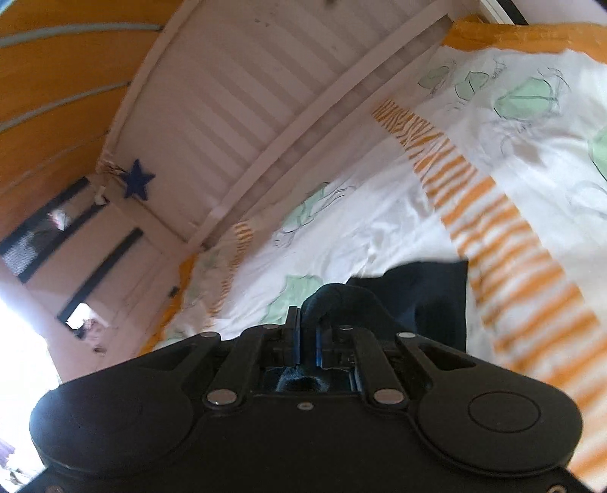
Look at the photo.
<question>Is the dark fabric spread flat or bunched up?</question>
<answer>Bunched up, with part sticking up</answer>
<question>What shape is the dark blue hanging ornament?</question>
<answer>It is shaped like a star.</answer>
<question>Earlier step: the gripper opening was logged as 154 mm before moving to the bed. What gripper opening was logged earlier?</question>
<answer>The logged gripper opening was 154 mm.</answer>
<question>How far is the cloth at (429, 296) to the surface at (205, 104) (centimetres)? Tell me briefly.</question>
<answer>Best guess: 120.8 cm.</answer>
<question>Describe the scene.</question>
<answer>A black gripper is at a piece of dark fabric on a bed covered with white bedding that has orange stripes and green patterned shapes. Behind the bed is a pale panelled surface with a dark blue star hanging near it. The view is tilted, with an orange-brown area at the upper left and bright light at the lower left.</answer>
